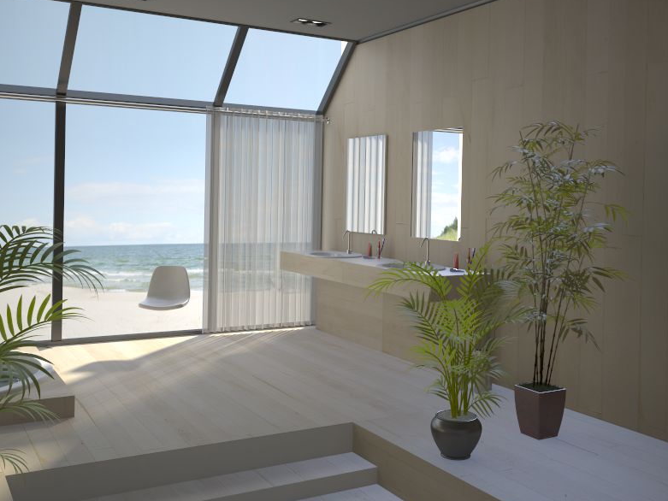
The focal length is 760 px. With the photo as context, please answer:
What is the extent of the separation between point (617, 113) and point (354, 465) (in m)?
2.52

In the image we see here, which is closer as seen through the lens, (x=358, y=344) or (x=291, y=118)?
(x=358, y=344)

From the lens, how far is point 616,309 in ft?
14.5

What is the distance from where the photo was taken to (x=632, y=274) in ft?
14.2

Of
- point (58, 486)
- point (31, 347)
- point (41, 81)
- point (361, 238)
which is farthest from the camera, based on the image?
point (41, 81)

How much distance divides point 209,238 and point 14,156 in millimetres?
10481

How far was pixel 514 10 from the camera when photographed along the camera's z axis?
5096 millimetres

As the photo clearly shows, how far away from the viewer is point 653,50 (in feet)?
13.6

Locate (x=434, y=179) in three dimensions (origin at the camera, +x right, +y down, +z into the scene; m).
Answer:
(0.79, -0.56, 5.96)

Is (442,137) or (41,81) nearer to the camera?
(442,137)

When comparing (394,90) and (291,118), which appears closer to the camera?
(394,90)

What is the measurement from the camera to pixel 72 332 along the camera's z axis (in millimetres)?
16463

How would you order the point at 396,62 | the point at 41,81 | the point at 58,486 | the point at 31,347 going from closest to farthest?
the point at 58,486 < the point at 31,347 < the point at 396,62 < the point at 41,81

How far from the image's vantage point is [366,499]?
158 inches

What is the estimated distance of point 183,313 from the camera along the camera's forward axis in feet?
56.4

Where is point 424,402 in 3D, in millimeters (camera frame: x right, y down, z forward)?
(580, 966, 4892)

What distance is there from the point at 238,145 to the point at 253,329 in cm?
177

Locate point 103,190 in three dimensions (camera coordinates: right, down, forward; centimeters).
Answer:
(-497, -131, 1647)

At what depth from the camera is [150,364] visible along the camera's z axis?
584cm

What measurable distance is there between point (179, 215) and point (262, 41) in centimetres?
439

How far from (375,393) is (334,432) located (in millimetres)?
757

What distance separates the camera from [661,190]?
4.12 metres

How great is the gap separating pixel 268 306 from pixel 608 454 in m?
3.94
